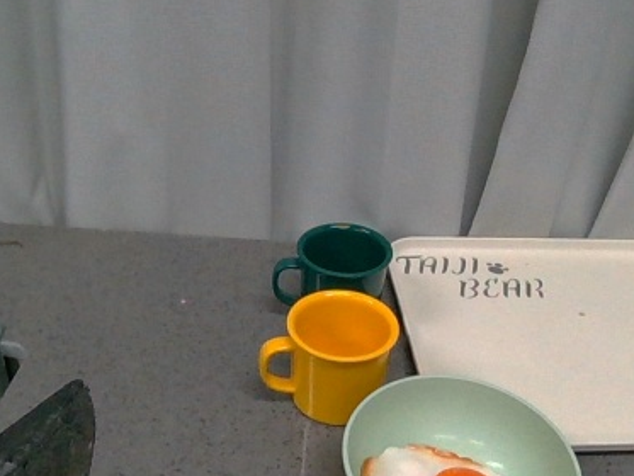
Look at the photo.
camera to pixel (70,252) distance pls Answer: Depth: 25.9 inches.
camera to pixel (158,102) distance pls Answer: Depth: 24.3 inches.
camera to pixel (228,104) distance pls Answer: Depth: 24.2 inches.
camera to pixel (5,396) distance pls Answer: Depth: 19.0 inches.
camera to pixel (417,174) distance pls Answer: Depth: 25.4 inches.
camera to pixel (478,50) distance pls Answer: Depth: 22.9 inches.
